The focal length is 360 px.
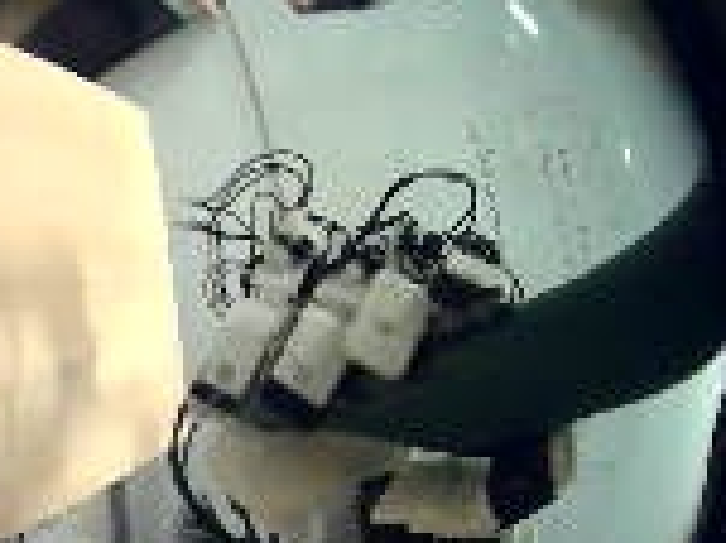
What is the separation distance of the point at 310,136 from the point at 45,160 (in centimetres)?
85.7

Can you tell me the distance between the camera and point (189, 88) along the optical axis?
1197mm

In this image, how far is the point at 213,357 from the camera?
0.118 metres

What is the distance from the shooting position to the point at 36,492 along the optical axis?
0.909 feet

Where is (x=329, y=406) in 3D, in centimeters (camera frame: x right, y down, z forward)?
(-0.7, 3.8, 10.8)

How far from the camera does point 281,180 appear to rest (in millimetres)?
1121

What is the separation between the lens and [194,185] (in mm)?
1179

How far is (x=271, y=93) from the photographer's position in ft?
3.862

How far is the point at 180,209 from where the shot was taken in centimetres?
117.6

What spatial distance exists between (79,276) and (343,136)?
906 mm

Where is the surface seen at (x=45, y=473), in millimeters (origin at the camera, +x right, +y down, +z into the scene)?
(-374, 280, 301)

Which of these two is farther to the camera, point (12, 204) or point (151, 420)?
point (151, 420)

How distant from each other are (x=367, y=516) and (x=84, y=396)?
494 millimetres

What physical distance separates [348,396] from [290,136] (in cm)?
116.5

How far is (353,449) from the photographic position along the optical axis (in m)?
0.127

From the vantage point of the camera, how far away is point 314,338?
113 mm

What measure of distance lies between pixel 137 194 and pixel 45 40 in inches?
38.60

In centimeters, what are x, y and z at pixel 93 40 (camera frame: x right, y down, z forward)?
(-82.9, -95.7, 103.2)

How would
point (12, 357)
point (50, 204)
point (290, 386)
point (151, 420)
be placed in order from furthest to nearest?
point (151, 420) → point (50, 204) → point (12, 357) → point (290, 386)

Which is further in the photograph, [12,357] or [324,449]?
[12,357]

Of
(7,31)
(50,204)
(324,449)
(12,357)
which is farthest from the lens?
(7,31)

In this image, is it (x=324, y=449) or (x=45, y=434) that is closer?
(x=324, y=449)

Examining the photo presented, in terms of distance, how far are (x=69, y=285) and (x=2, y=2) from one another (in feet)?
5.118
